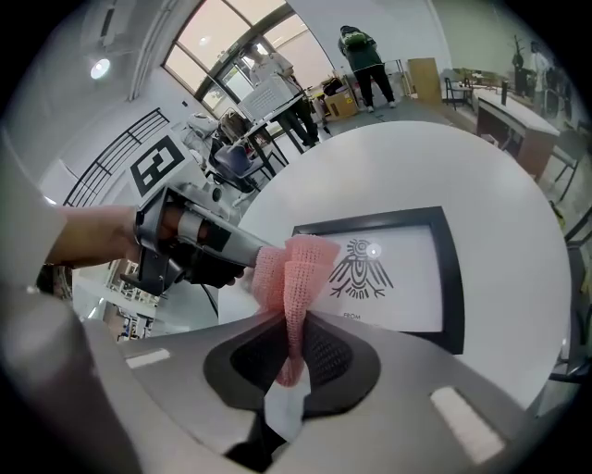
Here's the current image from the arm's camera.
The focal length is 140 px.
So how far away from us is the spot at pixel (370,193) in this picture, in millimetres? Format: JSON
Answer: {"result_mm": 163}
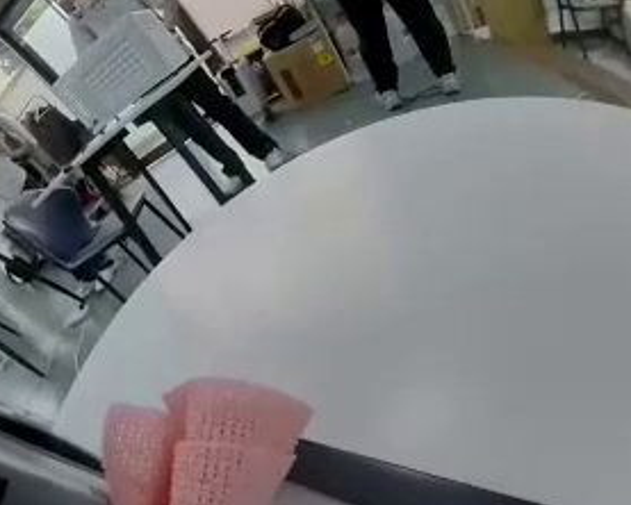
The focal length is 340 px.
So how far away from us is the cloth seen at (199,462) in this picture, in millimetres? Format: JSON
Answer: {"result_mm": 73}
